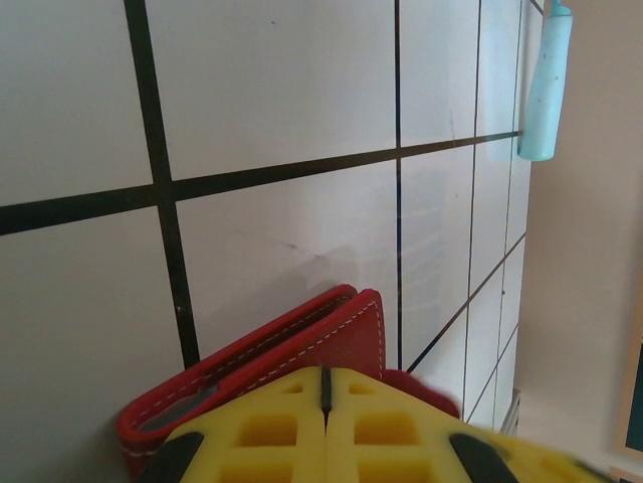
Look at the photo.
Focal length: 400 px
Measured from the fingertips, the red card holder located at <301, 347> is 11 mm away.
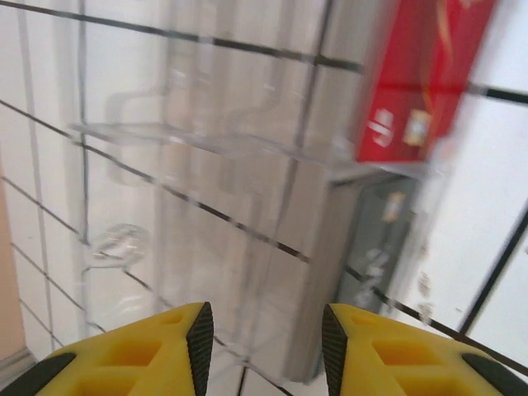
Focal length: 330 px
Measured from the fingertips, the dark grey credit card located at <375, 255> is 53 mm away.
